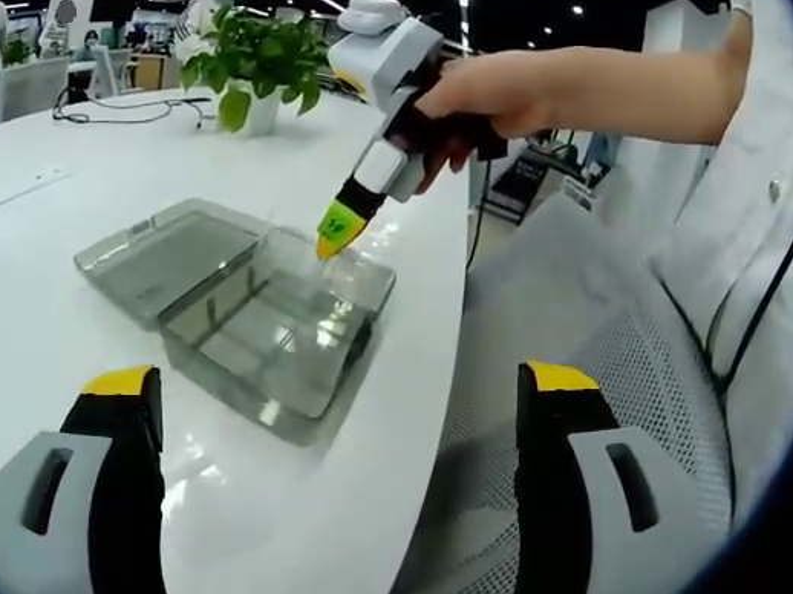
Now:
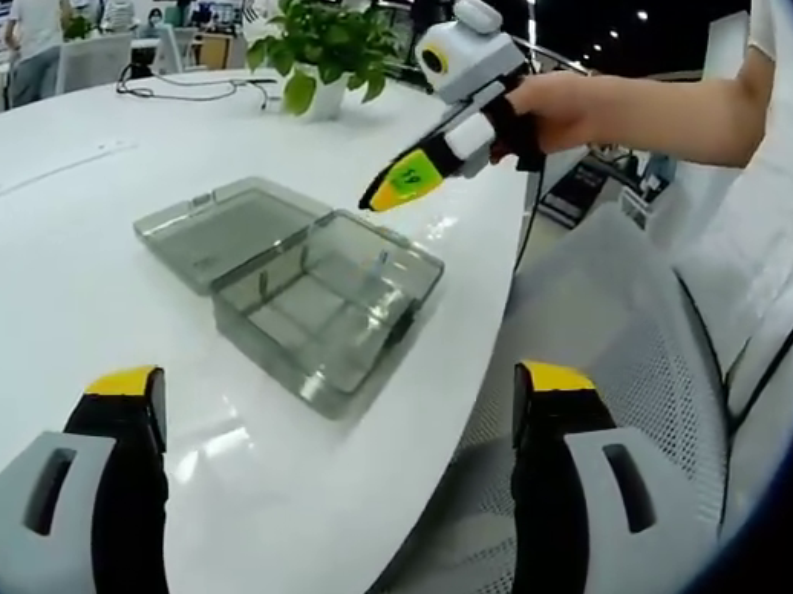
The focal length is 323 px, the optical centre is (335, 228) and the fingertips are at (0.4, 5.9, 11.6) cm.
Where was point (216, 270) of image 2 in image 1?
[162, 301]
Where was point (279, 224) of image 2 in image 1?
[223, 246]
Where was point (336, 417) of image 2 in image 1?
[304, 443]
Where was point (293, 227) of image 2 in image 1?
[237, 248]
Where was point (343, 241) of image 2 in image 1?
[289, 257]
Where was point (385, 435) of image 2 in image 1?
[359, 455]
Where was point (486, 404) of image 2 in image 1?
[458, 407]
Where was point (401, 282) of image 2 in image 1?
[353, 295]
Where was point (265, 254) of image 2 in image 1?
[211, 279]
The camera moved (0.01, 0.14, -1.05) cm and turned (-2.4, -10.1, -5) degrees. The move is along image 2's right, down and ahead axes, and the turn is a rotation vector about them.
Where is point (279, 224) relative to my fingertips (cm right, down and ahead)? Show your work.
Match in image 1: (223, 246)
Lens distortion: small
Without the rotation = (223, 246) rotated by (2.4, 10.1, 5) degrees = (283, 225)
Parallax in x = 283 − 279 = 4 px, too small to triangulate
Depth by eye ≈ 31.1 cm
Right of the camera = (x − centre x) × depth / focal length = (279 − 335) × 31.1 / 323 = -5.4 cm
Down from the camera = (y − centre y) × depth / focal length = (224 − 228) × 31.1 / 323 = -0.4 cm
From the fingertips = (right, down, depth) − fingertips = (-5.4, -0.4, 31.1) − (0.4, 5.9, 11.6) = (-5.8, -6.3, 19.5) cm
If I closed now, would that point be between the fingertips? no
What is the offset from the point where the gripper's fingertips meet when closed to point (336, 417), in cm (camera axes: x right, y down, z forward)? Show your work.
Match in image 1: (304, 443)
Lens distortion: too large to triangulate
Depth by eye ≈ 18.7 cm
Right of the camera ≈ 0.0 cm
Down from the camera ≈ 12.5 cm
From the fingertips = (right, down, depth) − fingertips = (0.0, 12.5, 18.7) − (0.4, 5.9, 11.6) = (-0.4, 6.6, 7.1) cm
If I closed now, would that point be between the fingertips? no
